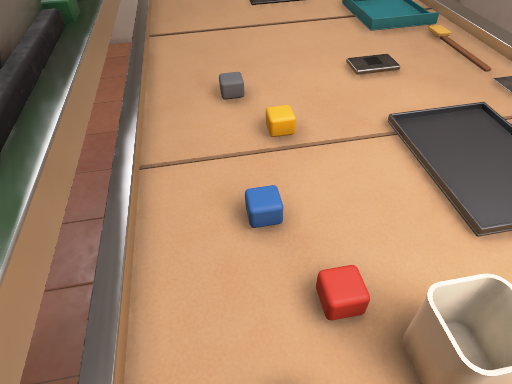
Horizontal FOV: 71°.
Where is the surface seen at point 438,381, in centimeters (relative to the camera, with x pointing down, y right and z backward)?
(19.5, 18.8, -37.2)

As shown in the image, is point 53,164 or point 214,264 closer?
point 53,164

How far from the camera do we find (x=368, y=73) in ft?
3.038

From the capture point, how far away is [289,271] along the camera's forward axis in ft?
1.711

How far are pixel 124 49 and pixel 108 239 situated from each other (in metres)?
2.792

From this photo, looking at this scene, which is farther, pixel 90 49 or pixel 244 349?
pixel 90 49

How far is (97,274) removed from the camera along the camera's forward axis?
19.15 inches

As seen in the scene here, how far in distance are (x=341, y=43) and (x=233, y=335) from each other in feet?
2.990

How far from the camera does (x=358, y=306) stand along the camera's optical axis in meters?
0.446

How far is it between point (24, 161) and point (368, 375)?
467 millimetres

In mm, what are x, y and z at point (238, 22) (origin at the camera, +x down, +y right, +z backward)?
(-565, -58, -1206)

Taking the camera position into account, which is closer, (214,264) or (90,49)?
(214,264)

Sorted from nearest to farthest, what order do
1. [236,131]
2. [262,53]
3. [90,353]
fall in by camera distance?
[90,353]
[236,131]
[262,53]

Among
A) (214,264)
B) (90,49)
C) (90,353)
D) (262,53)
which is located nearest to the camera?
(90,353)

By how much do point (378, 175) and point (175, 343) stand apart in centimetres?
44.3

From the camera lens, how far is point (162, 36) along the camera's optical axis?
1141mm

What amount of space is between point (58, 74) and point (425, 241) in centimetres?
62.4

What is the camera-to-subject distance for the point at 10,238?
335 millimetres

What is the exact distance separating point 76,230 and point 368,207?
4.534 feet

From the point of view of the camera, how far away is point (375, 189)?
0.634 m

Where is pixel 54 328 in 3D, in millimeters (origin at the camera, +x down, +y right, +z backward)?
(477, -705, -1265)

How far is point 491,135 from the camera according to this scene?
2.373 ft

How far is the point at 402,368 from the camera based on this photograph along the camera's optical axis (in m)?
0.424
